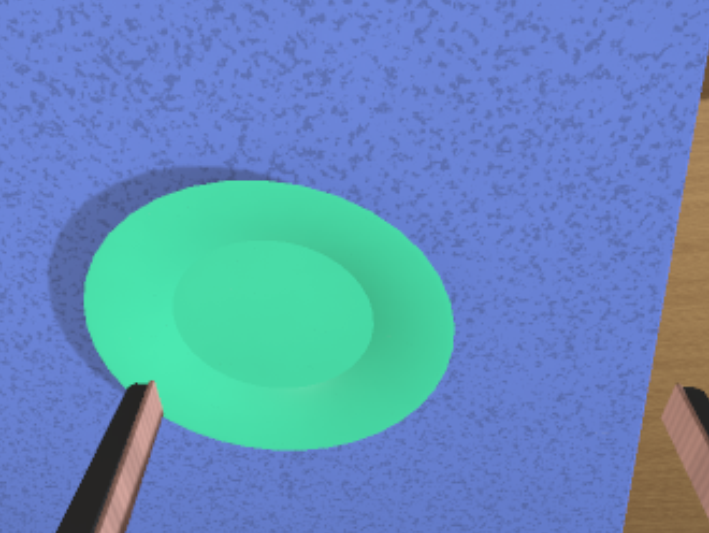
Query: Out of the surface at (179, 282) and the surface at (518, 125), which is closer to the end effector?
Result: surface at (518, 125)
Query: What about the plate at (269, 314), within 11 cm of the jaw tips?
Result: No
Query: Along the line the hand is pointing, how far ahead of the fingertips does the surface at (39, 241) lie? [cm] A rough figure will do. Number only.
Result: 14
